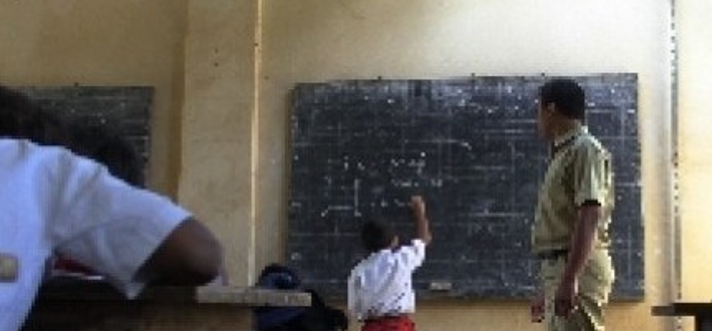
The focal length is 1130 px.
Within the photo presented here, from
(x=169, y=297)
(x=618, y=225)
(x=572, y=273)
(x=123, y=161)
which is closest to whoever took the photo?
(x=169, y=297)

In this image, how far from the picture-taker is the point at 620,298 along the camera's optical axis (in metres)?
6.00

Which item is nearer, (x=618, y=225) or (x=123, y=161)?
(x=123, y=161)

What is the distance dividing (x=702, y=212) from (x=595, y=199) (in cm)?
234

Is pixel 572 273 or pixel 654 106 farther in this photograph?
pixel 654 106

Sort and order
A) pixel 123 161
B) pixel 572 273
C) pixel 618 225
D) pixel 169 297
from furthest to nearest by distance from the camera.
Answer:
pixel 618 225, pixel 572 273, pixel 123 161, pixel 169 297

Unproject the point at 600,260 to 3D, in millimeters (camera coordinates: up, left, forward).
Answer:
(-347, -891, 4066)

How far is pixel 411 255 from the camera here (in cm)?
573

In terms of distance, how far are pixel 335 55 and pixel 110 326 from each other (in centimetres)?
523

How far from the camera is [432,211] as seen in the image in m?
6.23

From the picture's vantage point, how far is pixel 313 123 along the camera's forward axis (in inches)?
256

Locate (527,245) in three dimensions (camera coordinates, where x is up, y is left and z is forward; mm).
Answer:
(-438, -936, 6116)

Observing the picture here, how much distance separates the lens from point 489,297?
6.14 meters

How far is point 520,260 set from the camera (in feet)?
20.1

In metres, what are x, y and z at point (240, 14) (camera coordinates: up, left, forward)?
(0.88, 0.66, 6.64)

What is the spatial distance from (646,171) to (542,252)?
2149 mm

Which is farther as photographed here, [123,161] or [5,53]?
[5,53]

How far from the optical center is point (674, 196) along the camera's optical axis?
6.05 metres

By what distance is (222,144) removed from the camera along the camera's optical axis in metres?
6.55

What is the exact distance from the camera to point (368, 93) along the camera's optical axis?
254 inches

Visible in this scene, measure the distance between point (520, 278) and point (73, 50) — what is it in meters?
3.01

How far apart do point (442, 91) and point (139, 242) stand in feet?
16.5

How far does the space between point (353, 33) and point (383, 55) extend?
0.73 ft
